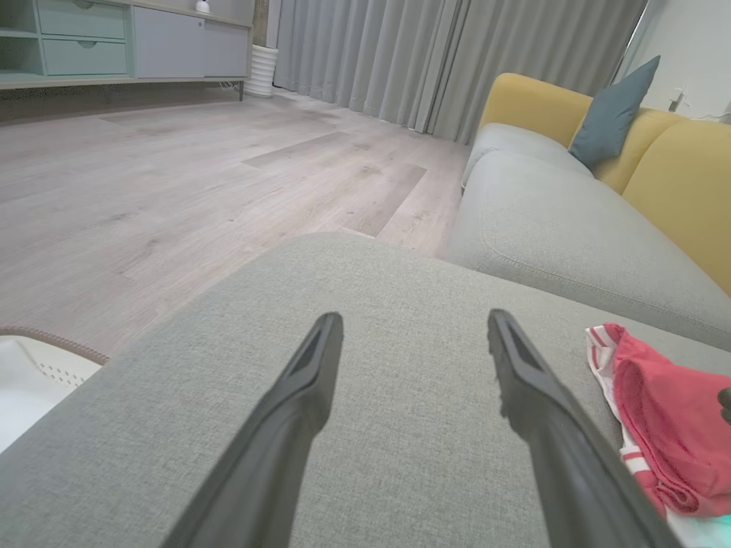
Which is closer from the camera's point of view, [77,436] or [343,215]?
[77,436]

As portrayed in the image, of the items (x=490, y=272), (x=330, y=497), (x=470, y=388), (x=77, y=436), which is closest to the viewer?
(x=330, y=497)

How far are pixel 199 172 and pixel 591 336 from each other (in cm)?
155.0

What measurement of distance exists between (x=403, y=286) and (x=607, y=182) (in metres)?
1.652

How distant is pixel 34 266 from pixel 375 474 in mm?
1013

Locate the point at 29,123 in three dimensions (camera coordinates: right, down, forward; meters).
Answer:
(-1.346, -0.604, 1.621)

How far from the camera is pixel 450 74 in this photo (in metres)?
3.352

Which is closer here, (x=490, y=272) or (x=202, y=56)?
(x=490, y=272)

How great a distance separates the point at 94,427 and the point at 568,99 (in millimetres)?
2876

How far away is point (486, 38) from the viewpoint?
3152mm

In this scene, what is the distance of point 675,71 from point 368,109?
2502mm

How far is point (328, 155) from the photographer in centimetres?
213.8

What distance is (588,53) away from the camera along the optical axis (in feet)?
9.709

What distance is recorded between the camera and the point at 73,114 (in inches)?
71.49

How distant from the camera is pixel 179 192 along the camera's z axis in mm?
1346

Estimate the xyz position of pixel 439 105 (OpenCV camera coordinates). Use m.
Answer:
(0.698, -1.582, 3.484)

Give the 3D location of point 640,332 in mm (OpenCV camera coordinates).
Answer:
(326, 69, 400)

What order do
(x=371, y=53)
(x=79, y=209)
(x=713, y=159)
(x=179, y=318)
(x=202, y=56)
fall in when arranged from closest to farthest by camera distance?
1. (x=179, y=318)
2. (x=713, y=159)
3. (x=79, y=209)
4. (x=202, y=56)
5. (x=371, y=53)

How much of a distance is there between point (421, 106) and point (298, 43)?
130.2 cm

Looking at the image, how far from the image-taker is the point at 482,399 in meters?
0.260

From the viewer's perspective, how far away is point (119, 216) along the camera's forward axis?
1.145 m

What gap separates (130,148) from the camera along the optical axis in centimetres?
160.8

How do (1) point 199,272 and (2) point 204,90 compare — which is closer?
(1) point 199,272
